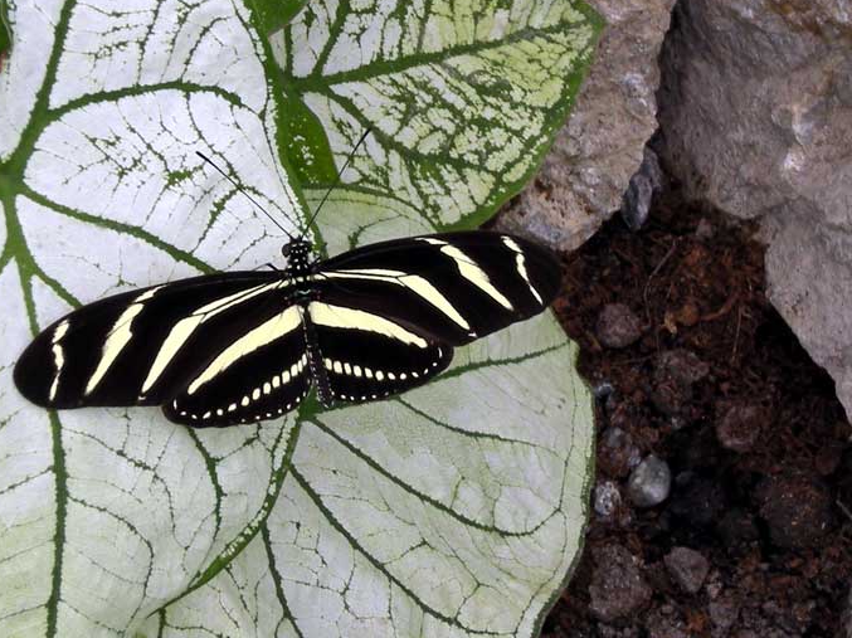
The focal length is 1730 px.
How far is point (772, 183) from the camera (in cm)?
29.6
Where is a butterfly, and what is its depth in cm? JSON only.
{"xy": [292, 327], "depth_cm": 22.7}
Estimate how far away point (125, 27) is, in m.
0.213
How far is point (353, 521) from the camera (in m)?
0.257
